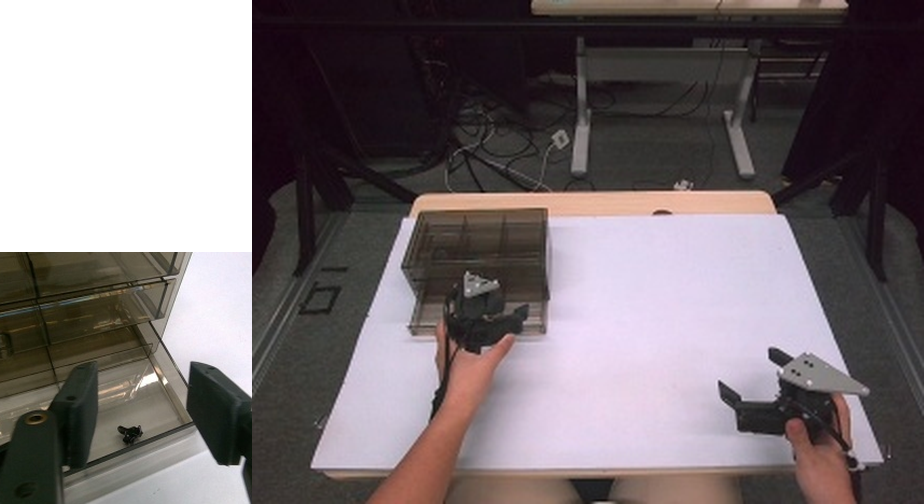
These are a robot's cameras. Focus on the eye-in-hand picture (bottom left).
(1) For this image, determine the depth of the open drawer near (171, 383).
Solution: 0.179 meters
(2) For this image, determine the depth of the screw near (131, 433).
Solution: 0.152 meters
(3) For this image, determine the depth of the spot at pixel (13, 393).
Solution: 0.159 meters
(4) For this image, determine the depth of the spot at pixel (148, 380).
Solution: 0.178 meters
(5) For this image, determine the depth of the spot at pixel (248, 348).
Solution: 0.210 meters
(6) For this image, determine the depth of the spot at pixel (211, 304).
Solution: 0.238 meters
